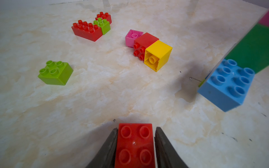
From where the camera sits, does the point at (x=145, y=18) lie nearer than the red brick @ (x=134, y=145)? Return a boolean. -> false
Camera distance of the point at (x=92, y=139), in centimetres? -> That's 11.2 cm.
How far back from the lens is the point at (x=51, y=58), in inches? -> Maybe 7.3 in.
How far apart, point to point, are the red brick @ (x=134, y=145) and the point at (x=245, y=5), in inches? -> About 26.2 in apart.
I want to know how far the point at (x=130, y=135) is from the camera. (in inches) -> The depth is 3.1 in.
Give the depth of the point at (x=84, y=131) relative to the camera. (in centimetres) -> The depth is 11.7 cm.
